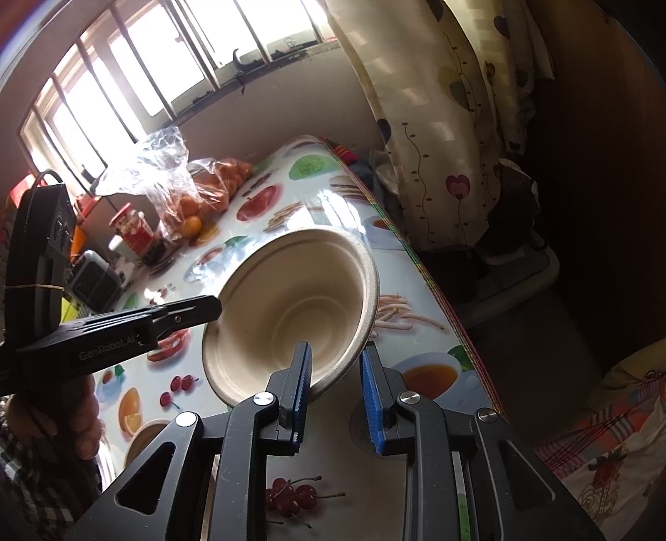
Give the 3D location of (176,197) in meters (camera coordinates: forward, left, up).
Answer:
(0.402, 0.296, 0.162)

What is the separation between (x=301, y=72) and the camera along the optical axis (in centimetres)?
45.5

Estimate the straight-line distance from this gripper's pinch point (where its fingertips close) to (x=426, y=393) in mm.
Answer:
69

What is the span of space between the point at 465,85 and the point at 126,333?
450 mm

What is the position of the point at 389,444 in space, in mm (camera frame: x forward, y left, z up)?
(65, -17, -49)

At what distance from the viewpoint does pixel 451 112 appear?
27.8 cm

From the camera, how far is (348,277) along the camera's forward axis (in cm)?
17.0

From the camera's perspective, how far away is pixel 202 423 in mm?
66

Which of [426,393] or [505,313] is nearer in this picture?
[426,393]

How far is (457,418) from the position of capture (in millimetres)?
67

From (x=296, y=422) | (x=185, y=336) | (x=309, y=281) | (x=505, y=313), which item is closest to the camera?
(x=296, y=422)

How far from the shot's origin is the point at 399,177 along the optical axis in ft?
1.300

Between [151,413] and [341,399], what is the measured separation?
234 millimetres

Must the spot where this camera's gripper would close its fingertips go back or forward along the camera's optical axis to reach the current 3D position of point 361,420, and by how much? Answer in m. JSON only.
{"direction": "forward", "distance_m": 0.020}

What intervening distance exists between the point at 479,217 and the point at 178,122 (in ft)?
2.346

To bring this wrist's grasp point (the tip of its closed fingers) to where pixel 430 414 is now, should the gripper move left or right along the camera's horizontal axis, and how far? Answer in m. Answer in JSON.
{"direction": "right", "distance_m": 0.029}

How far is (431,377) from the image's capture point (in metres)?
0.149

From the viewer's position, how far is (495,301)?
492 mm

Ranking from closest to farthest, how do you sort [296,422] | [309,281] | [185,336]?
[296,422]
[309,281]
[185,336]

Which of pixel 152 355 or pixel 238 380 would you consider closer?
pixel 238 380

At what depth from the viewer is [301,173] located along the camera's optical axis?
1.270 ft

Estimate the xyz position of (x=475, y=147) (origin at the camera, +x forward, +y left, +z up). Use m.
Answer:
(0.301, -0.215, 0.203)

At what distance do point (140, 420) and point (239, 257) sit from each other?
0.834ft

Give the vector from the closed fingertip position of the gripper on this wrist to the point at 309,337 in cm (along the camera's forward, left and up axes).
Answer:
(4.9, 1.7, -0.2)

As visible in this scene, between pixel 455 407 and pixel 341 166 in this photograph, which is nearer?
pixel 455 407

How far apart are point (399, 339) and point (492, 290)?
45.4 cm

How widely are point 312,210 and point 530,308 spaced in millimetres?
609
